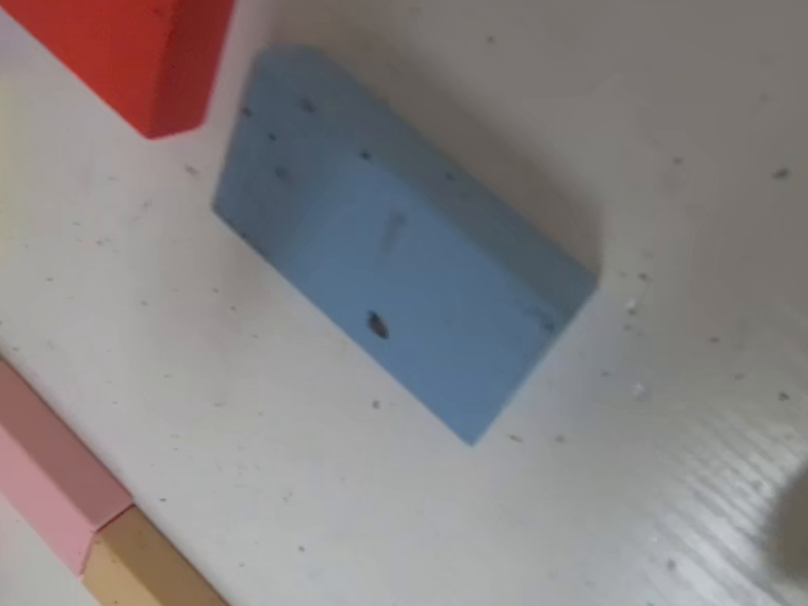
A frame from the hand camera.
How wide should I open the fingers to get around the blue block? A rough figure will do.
Approximately 0.03 m.
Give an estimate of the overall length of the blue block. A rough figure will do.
close to 0.06 m
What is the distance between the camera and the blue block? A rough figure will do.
0.10 m, roughly.
